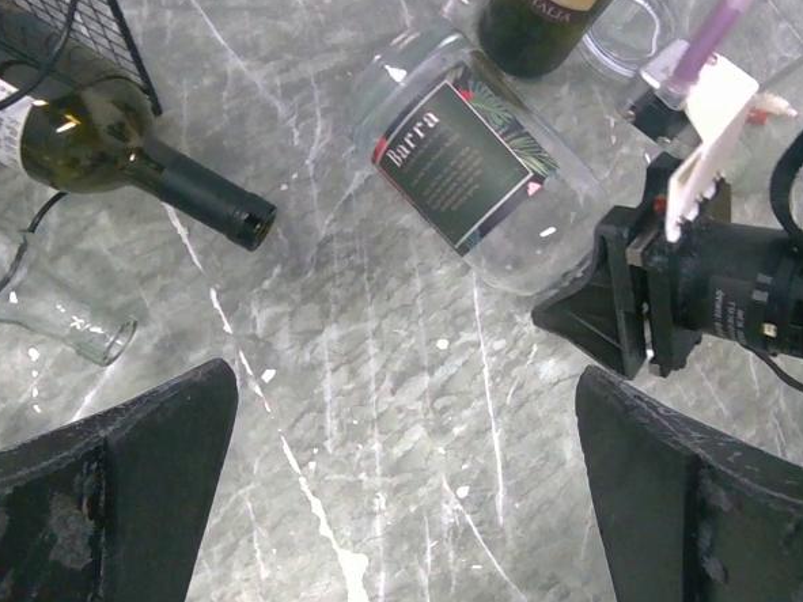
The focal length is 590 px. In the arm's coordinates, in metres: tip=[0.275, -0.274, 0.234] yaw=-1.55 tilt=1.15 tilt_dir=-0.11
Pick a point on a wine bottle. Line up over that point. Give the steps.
Wine bottle: pixel (75, 136)
Spot straight below the gripper: (318, 415)
Error right in the picture: about -0.134 m
Error up in the picture: about 0.131 m
Picture right, in the arm's axes = (cos(yaw), sin(yaw)) = (cos(-1.55), sin(-1.55)) = (0.021, -1.000)
Picture up, in the arm's axes = (-sin(yaw), cos(yaw)) = (1.000, 0.021)
Move = error right * picture right + error up * picture up = -0.134 * (0.021, -1.000) + 0.131 * (1.000, 0.021) = (0.128, 0.137) m
New position = tip + move = (0.275, -0.274) + (0.128, 0.137) = (0.403, -0.137) m
Length of the move = sqrt(0.128^2 + 0.137^2) = 0.187 m
Lined up before moving (within 0.02 m)? 0.187 >= 0.02, so no
